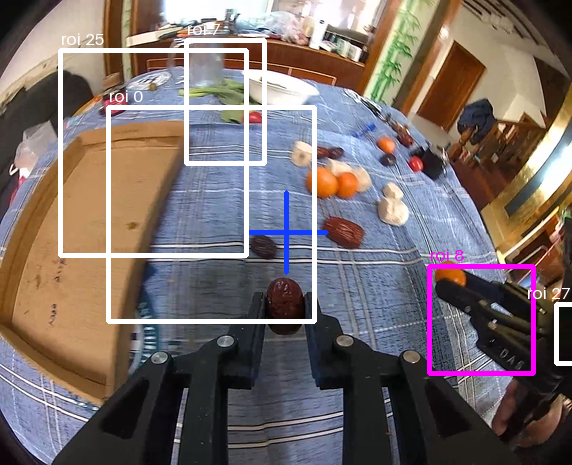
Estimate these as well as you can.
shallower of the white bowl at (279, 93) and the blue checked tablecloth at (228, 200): the blue checked tablecloth
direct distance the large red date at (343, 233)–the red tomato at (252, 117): 22.6 cm
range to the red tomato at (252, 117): 29.7 cm
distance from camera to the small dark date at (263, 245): 19.2 cm
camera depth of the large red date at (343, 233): 21.2 cm
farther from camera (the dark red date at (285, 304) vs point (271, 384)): point (271, 384)
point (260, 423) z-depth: 12.0 cm
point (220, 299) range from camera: 16.9 cm
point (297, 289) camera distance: 11.9 cm
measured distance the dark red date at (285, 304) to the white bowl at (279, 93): 35.9 cm
